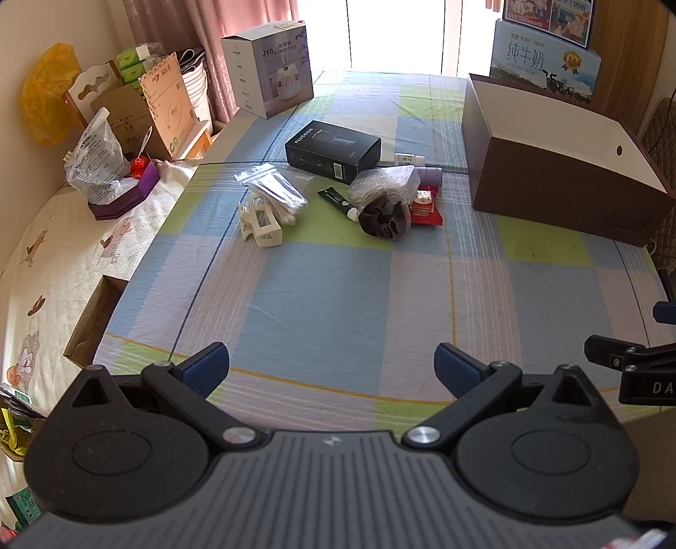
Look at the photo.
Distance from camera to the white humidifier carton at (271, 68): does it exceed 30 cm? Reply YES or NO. YES
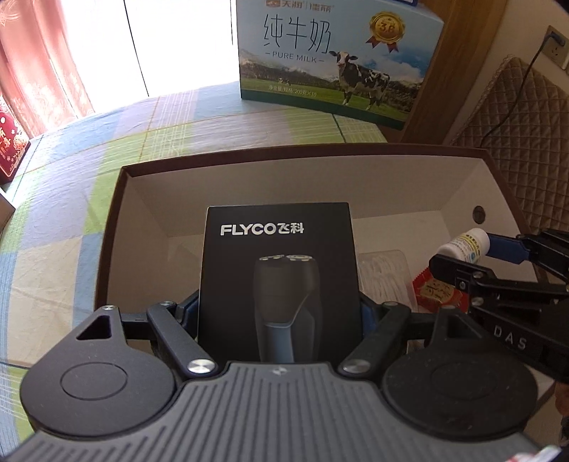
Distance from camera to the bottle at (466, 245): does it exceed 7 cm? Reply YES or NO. YES
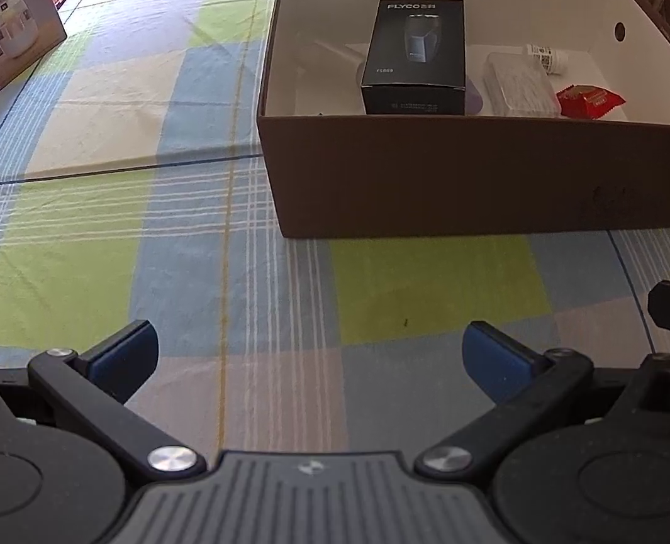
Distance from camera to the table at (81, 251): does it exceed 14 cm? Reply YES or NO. YES
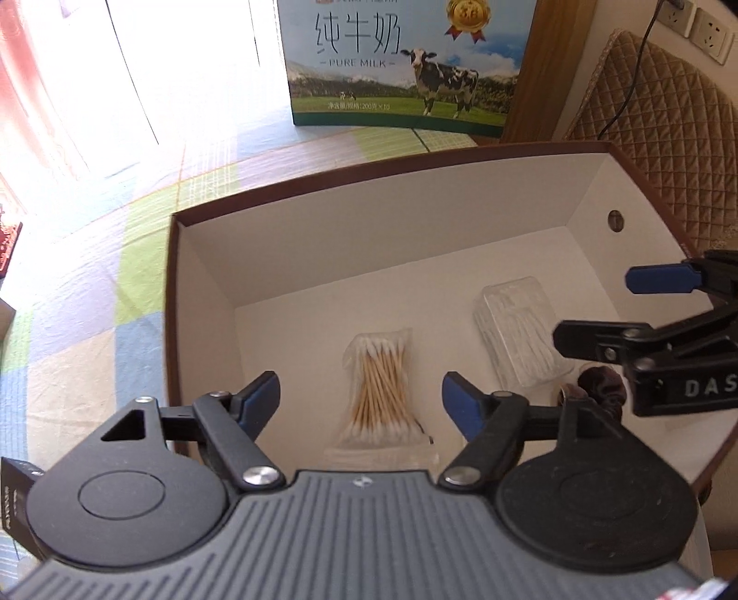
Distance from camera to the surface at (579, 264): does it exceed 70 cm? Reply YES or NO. NO
